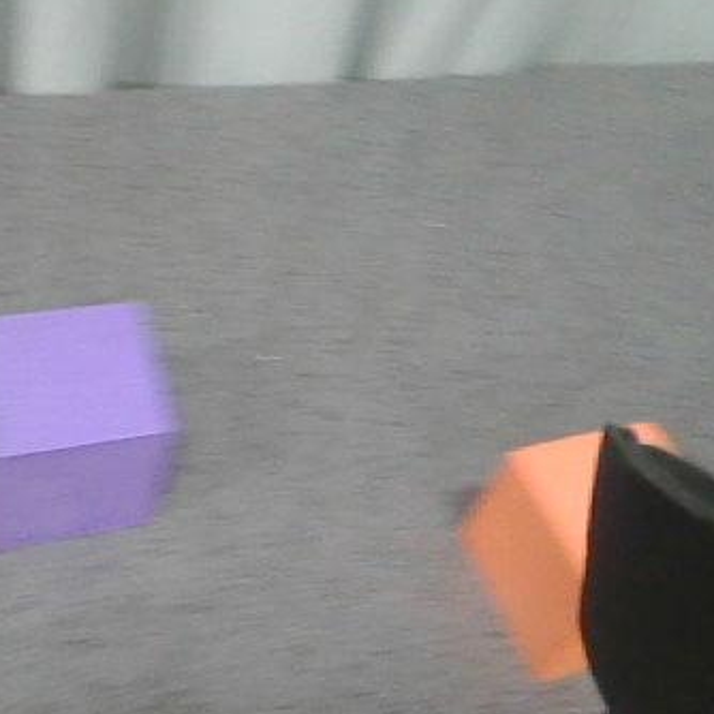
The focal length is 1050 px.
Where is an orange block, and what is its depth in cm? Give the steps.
Position in the image: (546, 546)
Endpoints: (520, 651), (532, 445)
Apparent size = √((532 − 520)² + (651 − 445)²) = 206 px
Physical size ≈ 7.6 cm
Depth = focal length × physical size / apparent size = 1050 × 7.6 / 206 = 38.7 cm
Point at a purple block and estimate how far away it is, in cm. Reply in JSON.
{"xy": [69, 420], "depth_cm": 34.8}
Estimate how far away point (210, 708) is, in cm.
35.0
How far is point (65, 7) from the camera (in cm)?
54.0
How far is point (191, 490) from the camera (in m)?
0.406
